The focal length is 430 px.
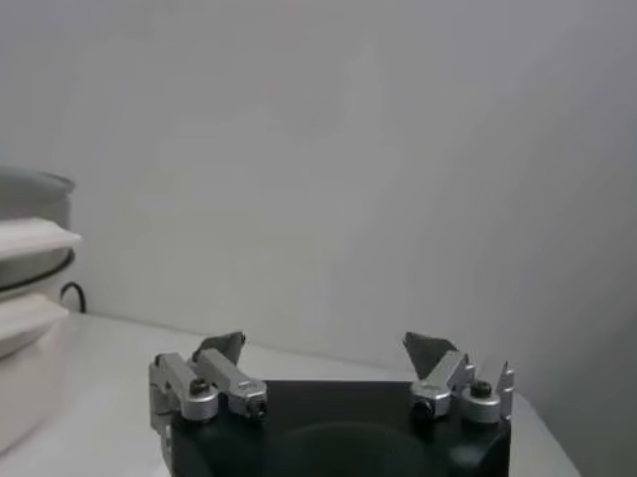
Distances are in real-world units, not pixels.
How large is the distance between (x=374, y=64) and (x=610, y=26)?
0.775 ft

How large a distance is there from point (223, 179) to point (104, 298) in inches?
9.22

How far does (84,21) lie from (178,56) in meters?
0.126

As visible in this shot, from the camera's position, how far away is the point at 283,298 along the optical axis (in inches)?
20.91

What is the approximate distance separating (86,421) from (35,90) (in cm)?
41.6

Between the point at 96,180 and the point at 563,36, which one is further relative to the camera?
the point at 96,180

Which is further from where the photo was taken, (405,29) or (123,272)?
(123,272)

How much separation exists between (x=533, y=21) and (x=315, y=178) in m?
0.277

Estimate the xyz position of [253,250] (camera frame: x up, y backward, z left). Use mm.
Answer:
(-15, -526, 81)

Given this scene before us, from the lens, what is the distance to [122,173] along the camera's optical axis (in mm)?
530

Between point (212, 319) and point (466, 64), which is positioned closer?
point (466, 64)

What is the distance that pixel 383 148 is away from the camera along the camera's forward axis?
1.597 ft

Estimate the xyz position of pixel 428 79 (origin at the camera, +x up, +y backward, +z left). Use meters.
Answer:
(0.172, -0.469, -0.119)

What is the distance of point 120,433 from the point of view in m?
0.351

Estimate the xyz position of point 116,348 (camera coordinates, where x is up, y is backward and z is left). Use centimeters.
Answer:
(-12.9, -48.9, 23.8)

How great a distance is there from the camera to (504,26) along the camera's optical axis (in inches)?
17.77

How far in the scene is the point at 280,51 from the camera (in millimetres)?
482

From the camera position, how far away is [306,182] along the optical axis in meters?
0.504

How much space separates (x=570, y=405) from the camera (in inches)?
20.15

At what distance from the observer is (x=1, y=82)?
530 millimetres

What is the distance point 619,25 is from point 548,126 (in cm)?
11.3
